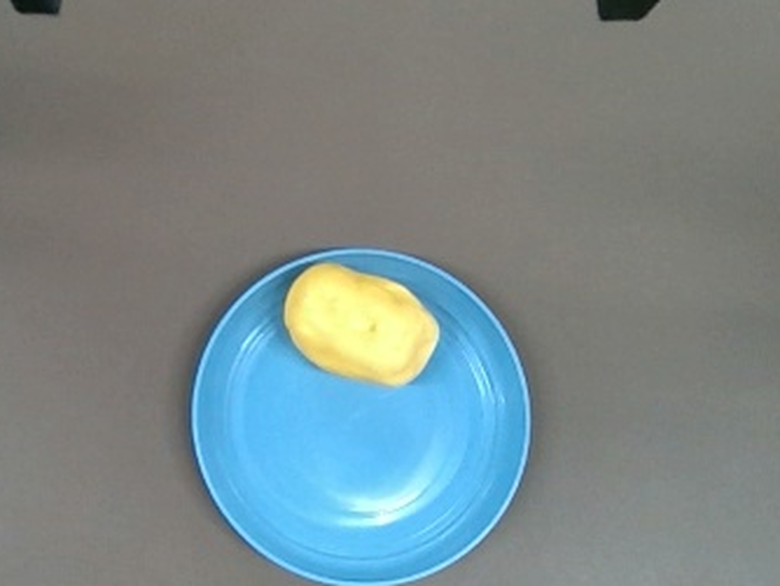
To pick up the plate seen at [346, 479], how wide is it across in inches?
7.8 in
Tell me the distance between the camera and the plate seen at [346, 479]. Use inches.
About 21.4 in from the camera.
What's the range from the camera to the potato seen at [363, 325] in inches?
Estimated at 20.0 in.
